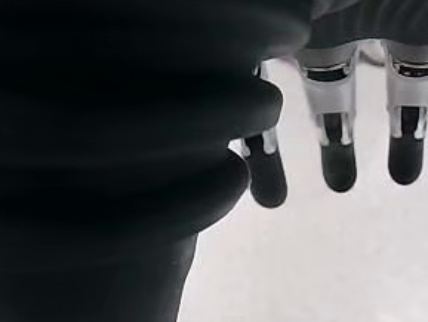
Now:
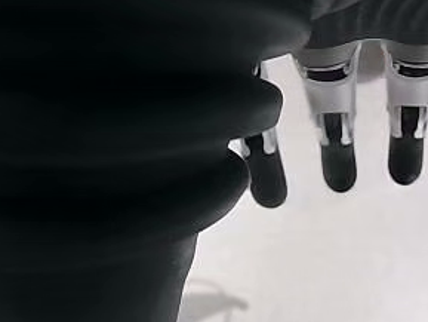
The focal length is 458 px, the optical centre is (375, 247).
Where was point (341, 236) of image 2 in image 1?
[328, 225]
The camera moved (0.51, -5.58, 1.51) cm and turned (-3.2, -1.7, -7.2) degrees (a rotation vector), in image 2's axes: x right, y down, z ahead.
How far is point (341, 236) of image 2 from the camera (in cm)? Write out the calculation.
Match in image 1: (328, 225)
Lens distortion: small
Corrected for the turn = (328, 225) rotated by (3.2, 1.7, 7.2) degrees = (346, 195)
Shift in y = 195 - 236 = -41 px
Pixels from centre = 195 - 247 = -52 px
Depth = (focal length * move down - pixels from centre * move ahead) / shift = (458 * (-5.58) - (-52) * 1.51) / (-41) = (-2555.64 - (-78.52)) / (-41) = -2477.12 / (-41) = 60.4 cm
